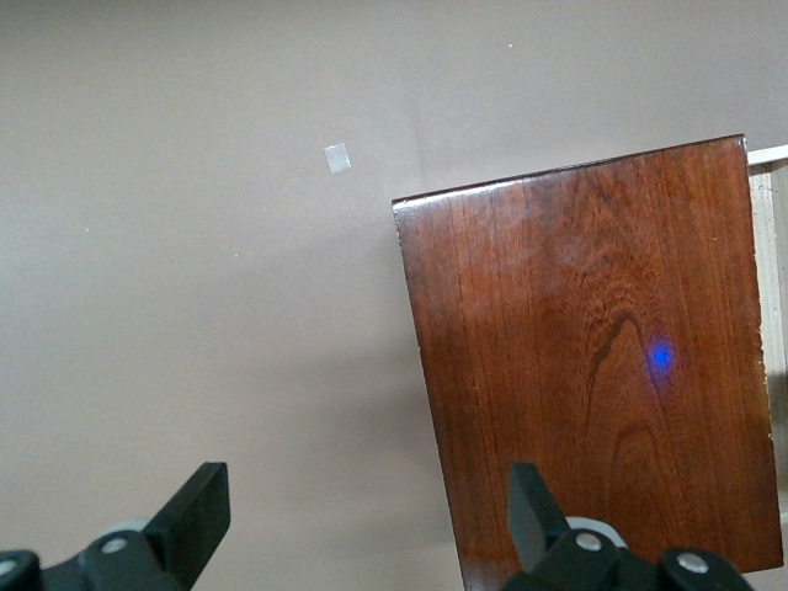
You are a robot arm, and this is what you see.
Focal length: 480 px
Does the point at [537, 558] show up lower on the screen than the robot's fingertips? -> Yes.
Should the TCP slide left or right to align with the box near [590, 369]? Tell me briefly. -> Right!
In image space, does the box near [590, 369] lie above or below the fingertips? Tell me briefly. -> In the photo, the box near [590, 369] is above the fingertips.
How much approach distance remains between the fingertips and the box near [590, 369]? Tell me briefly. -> 20 cm or so.
